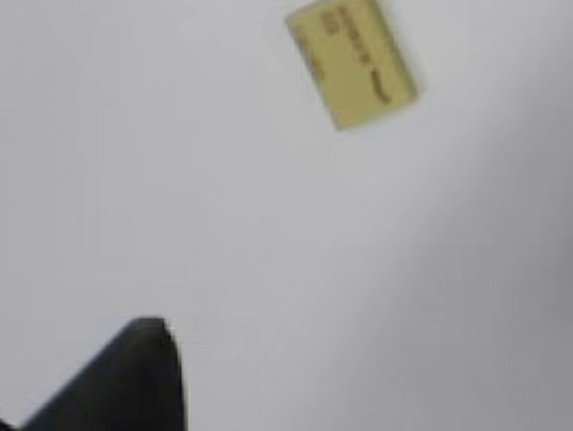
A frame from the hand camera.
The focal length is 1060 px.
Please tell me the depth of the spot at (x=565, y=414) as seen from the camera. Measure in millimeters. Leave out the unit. 290
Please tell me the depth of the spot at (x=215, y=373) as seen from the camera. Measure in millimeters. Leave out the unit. 309
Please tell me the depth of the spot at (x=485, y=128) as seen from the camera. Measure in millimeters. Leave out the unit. 265
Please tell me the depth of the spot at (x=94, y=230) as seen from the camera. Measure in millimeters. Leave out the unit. 300
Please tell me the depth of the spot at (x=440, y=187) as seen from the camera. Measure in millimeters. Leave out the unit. 274
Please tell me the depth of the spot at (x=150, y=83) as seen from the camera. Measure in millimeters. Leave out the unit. 280
